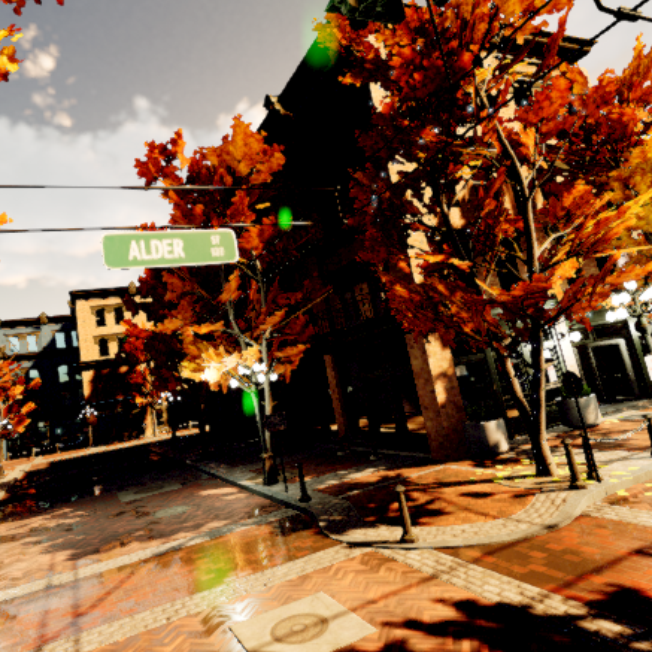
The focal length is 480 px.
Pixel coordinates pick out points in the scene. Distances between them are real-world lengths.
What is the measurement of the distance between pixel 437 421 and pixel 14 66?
12.4 m

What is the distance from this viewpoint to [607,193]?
1368 cm

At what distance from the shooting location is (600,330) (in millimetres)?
36668

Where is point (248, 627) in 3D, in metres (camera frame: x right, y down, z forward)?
(-1.00, 3.71, 6.09)

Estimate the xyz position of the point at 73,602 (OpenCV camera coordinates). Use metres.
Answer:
(-4.11, 4.45, 7.57)

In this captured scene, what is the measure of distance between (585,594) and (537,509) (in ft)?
9.79

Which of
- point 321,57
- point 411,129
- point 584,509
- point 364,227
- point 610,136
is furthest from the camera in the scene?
point 321,57

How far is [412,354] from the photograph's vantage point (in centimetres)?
1416

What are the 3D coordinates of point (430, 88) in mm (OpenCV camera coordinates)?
(1901, -4459, 8956)

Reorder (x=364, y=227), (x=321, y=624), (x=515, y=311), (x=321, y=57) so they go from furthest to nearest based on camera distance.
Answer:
(x=321, y=57) > (x=364, y=227) > (x=515, y=311) > (x=321, y=624)

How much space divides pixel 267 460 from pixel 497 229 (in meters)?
8.65

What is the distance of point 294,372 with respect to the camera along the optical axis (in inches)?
840

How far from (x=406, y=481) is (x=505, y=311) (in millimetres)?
4803

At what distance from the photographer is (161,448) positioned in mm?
30057

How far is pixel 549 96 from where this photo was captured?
349 inches

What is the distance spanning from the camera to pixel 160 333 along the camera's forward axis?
2151cm

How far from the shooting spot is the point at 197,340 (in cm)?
1591

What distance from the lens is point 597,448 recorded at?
12.4 meters

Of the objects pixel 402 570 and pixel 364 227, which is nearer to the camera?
pixel 402 570

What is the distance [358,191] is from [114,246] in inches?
277

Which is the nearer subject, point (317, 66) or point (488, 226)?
point (488, 226)

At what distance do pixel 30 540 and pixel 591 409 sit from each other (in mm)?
15832
